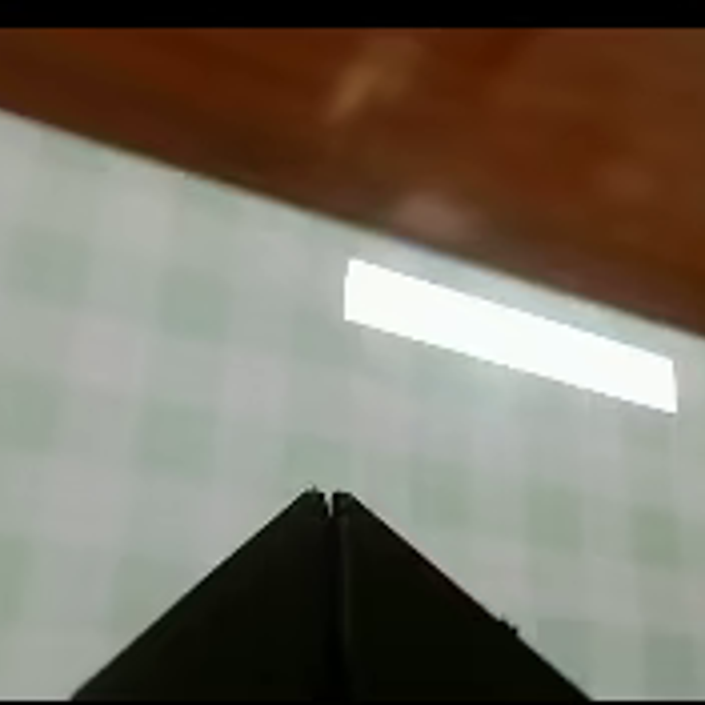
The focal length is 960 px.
[request] Find the real distance, not the image one, between the spot at pixel (658, 594) and the spot at pixel (250, 194). [inches]
[reply] approximately 13.1 inches
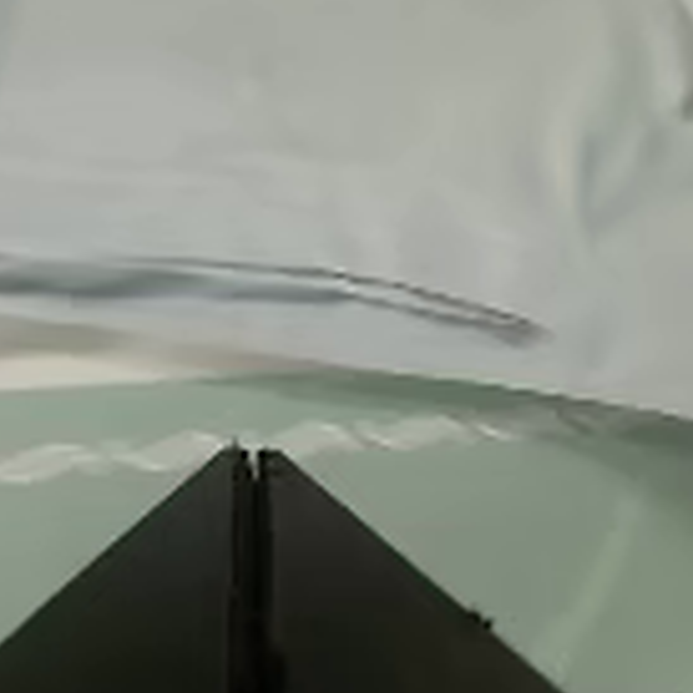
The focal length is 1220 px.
[request] Find the real distance, not the image one, between the spot at pixel (488, 214) and the spot at pixel (660, 93). [inches]
[reply] approximately 2.6 inches
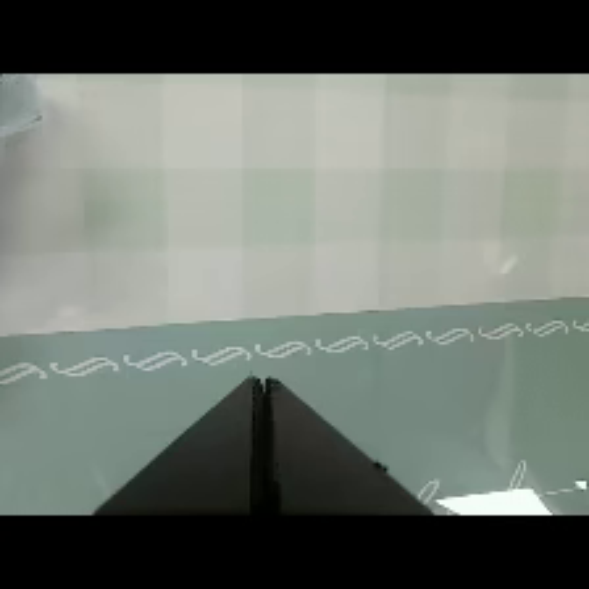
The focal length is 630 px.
[request] Find the real distance, not the image one, between the spot at pixel (48, 269) and the spot at pixel (314, 114). [inches]
[reply] approximately 5.9 inches
